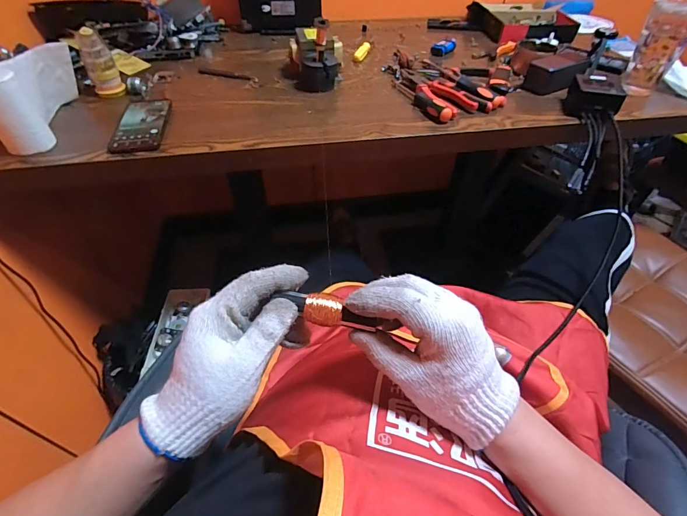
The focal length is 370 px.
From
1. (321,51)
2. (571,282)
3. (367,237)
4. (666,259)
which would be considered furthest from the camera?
(367,237)

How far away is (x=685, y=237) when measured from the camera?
142.1cm

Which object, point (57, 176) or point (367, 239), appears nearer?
point (57, 176)

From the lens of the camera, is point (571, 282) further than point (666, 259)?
No

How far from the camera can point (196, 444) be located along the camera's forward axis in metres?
0.277

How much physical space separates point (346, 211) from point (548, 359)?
2.960 feet

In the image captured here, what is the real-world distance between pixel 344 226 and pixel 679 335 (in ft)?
3.027

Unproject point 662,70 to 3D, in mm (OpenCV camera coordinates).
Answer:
(577, -339, 660)

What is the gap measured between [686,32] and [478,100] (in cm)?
35.2

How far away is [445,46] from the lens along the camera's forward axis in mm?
822

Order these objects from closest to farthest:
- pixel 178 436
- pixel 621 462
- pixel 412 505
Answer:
pixel 412 505 → pixel 178 436 → pixel 621 462

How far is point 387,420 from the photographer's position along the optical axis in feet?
0.957

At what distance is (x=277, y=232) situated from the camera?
1182 millimetres

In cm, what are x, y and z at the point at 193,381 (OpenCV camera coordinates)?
(-11.1, 9.1, 26.9)

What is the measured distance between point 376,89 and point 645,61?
1.590 feet

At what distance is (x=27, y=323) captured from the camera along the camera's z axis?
25.82 inches

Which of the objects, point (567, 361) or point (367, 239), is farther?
point (367, 239)

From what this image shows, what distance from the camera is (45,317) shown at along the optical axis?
2.255 feet

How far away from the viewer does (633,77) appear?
67.9cm

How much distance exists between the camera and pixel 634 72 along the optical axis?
67.8 cm

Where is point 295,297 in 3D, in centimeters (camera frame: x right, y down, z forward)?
(-4.1, 3.3, 30.8)

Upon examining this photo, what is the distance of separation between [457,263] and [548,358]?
31.60 inches
